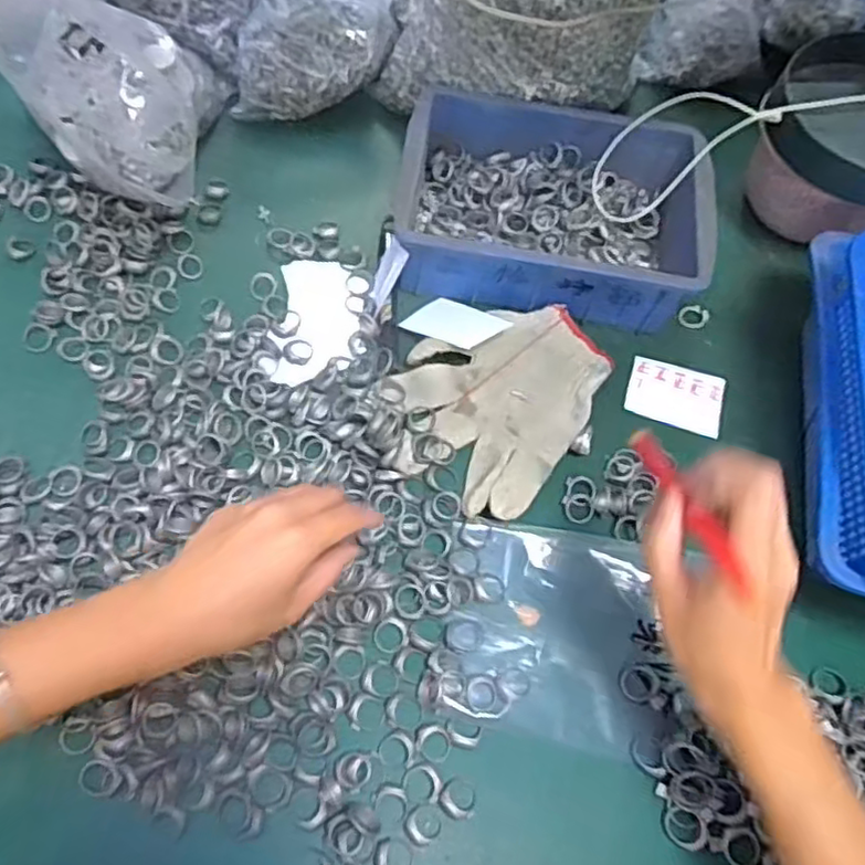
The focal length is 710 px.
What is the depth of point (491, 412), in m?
0.534
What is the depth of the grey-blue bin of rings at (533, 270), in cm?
59.9
